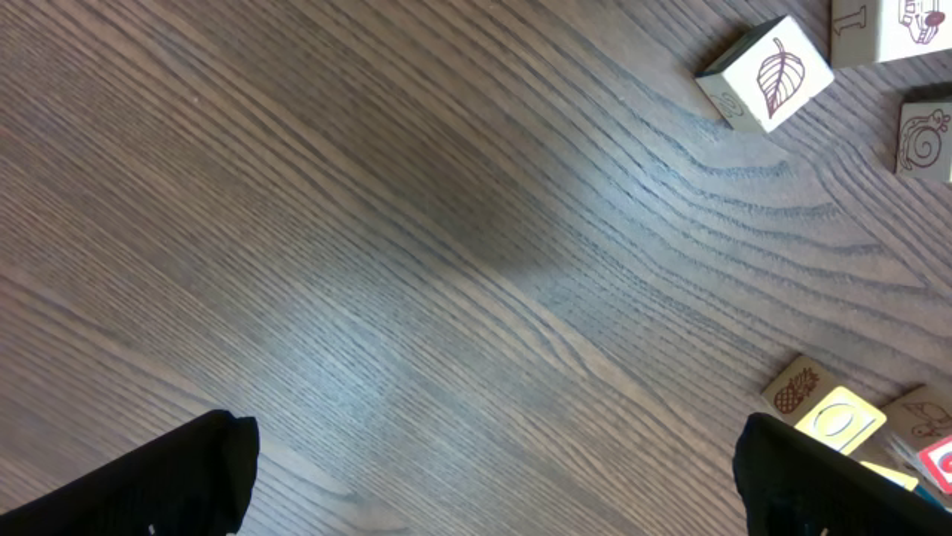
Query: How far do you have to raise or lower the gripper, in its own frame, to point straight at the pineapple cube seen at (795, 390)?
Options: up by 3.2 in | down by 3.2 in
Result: down by 3.2 in
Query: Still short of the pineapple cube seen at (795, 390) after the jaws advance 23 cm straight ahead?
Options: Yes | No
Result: No
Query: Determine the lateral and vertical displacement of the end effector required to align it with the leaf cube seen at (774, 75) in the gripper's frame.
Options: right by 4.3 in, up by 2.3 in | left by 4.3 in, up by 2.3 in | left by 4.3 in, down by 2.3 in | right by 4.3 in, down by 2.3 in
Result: right by 4.3 in, up by 2.3 in
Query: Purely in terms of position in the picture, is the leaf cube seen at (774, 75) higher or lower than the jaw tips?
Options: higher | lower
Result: higher
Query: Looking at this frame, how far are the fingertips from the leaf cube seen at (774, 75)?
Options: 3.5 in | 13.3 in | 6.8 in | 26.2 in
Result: 6.8 in
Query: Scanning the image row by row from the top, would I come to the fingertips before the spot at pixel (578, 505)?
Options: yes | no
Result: yes
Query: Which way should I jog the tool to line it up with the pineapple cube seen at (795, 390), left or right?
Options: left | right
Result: right
